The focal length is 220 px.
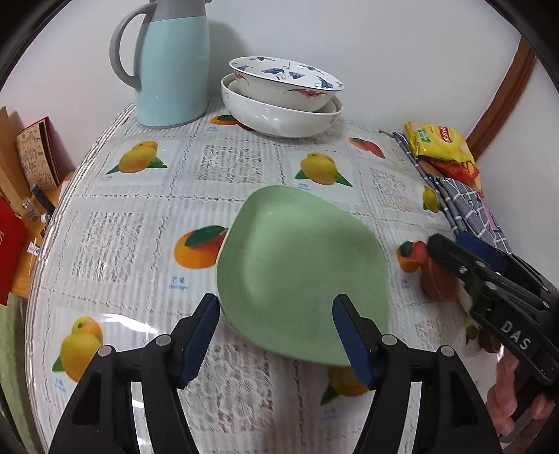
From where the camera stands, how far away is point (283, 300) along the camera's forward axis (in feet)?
0.54

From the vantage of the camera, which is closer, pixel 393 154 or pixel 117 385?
pixel 117 385

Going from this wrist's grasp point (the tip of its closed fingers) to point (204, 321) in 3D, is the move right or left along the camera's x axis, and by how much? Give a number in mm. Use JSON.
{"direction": "left", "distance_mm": 32}

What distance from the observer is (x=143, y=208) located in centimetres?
19.2

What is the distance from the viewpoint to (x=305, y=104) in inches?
9.58

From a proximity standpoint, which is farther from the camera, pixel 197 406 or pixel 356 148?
pixel 356 148

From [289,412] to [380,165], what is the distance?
14.96 inches

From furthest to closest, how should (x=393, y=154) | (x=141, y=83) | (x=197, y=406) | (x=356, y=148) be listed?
1. (x=393, y=154)
2. (x=356, y=148)
3. (x=141, y=83)
4. (x=197, y=406)

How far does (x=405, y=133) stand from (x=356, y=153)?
233 mm

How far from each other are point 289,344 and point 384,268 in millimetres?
110

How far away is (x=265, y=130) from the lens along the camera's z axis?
10.49 inches

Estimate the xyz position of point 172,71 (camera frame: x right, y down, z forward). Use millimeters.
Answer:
(-141, -235, 197)

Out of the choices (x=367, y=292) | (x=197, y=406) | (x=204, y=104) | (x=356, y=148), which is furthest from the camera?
(x=356, y=148)

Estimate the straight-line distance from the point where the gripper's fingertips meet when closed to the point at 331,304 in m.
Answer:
0.07

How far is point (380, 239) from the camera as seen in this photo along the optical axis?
24.3cm

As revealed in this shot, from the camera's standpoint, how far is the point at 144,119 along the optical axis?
0.25 meters

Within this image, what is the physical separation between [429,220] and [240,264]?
0.32m

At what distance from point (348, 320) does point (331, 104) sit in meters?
0.34

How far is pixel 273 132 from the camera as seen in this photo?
0.27 metres

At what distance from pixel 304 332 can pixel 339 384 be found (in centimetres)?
6.3

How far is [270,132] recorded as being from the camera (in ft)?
0.88

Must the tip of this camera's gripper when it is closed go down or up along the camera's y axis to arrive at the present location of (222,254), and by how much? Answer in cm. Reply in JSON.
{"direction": "up", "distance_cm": 2.7}

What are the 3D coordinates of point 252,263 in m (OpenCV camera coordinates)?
(-0.019, 0.016, 0.170)

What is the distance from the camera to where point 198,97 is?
266 millimetres

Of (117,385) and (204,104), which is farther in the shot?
(204,104)

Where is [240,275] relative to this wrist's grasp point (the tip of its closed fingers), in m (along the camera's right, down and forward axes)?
(-0.026, -0.011, 0.027)

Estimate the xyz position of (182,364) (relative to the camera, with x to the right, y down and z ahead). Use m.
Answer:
(-0.034, 0.044, 0.064)
